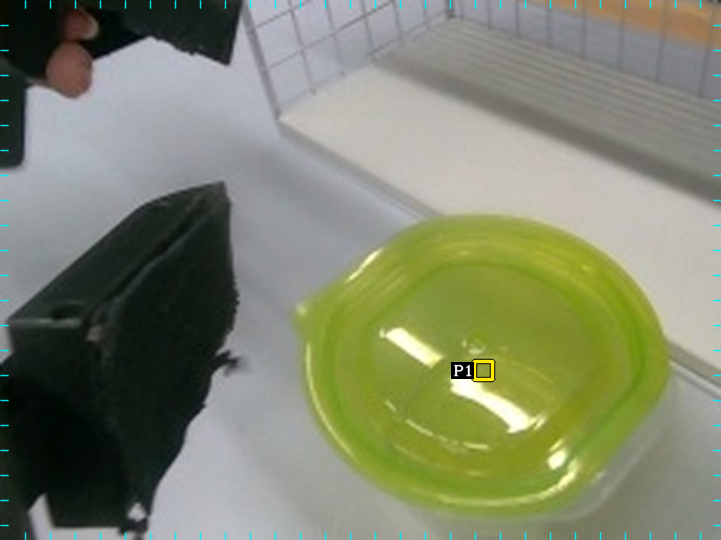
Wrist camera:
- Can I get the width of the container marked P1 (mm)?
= 100
